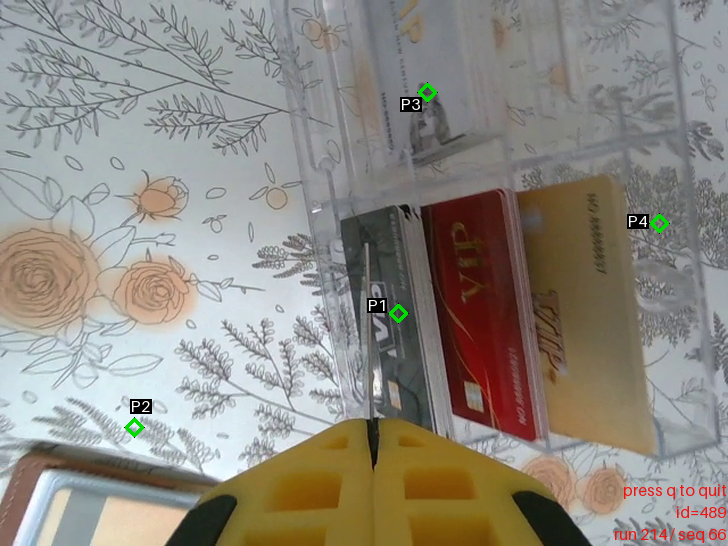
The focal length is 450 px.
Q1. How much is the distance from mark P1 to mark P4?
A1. 18.5 cm

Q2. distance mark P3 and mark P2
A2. 17.6 cm

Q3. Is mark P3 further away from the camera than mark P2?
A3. No

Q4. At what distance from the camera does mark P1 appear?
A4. 16.6 cm

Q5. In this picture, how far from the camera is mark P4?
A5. 25.4 cm

